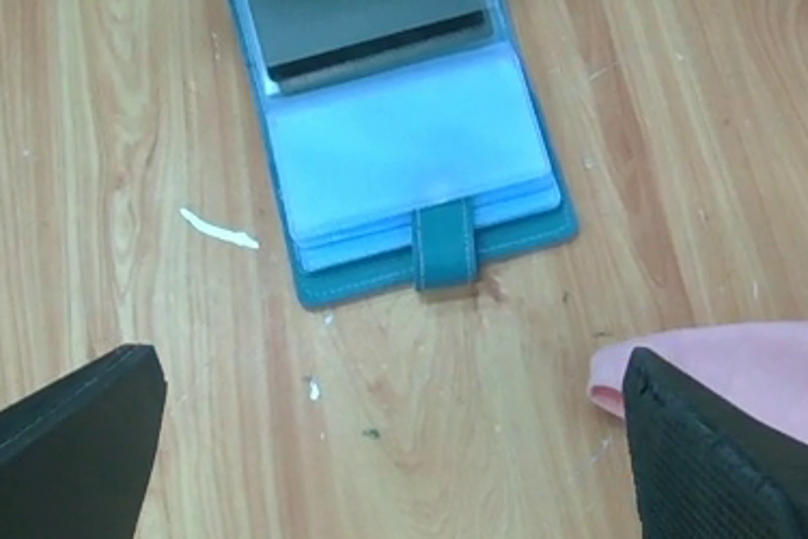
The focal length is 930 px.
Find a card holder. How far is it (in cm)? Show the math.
Location: (416, 177)
Edges: (260, 129), (519, 53)
Size in the image = sqrt((519 - 260)^2 + (129 - 53)^2) = 270 px
Actual size: about 10.1 cm
Depth = focal length * actual size / size in the image = 930 * 10.1 / 270 = 34.8 cm
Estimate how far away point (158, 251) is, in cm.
34.7
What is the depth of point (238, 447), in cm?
32.3
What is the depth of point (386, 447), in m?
0.319
